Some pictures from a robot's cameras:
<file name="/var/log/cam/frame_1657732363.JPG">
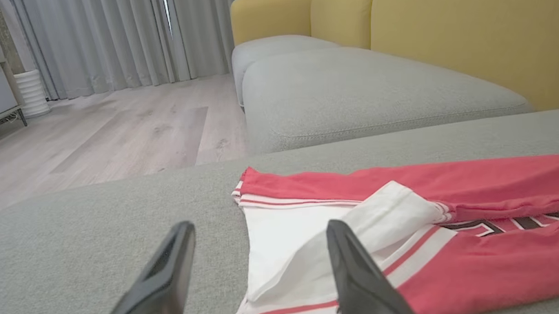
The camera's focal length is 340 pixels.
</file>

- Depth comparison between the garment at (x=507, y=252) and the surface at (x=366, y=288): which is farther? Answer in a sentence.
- The garment at (x=507, y=252) is farther.
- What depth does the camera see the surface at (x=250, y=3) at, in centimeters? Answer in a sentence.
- The camera is 264.2 cm from the surface at (x=250, y=3).
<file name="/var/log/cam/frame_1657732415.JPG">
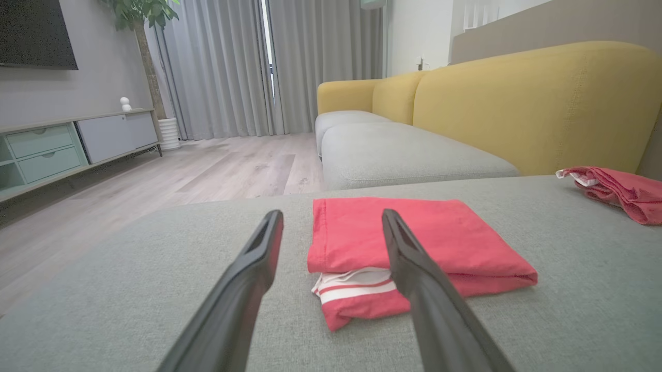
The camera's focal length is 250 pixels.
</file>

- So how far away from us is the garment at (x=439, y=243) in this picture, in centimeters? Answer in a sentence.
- I'd say 25.2 cm.
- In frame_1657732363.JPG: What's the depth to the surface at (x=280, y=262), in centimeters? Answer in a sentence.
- The surface at (x=280, y=262) sits about 21.0 cm away.
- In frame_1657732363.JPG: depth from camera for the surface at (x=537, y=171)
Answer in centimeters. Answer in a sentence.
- That's 28.2 cm.
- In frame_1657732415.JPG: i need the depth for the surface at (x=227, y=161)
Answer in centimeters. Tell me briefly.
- About 227.6 cm from the camera.
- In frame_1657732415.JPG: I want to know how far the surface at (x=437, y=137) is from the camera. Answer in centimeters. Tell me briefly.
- Roughly 108.4 cm from the viewpoint.
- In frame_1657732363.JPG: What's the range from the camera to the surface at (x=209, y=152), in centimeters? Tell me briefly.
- About 155.7 cm from the camera.
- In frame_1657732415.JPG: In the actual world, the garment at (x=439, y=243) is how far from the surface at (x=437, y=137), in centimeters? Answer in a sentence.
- It's about 95.3 cm.
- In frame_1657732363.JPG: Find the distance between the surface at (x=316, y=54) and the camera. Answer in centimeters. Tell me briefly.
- Approximately 136.1 cm.
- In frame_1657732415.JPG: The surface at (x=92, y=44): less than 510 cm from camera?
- Yes
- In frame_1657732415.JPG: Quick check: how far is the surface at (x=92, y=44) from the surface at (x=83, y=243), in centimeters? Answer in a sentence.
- It's about 219.9 cm.
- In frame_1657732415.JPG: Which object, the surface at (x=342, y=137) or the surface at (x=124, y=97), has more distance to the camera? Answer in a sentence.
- The surface at (x=124, y=97) is the more distant one.
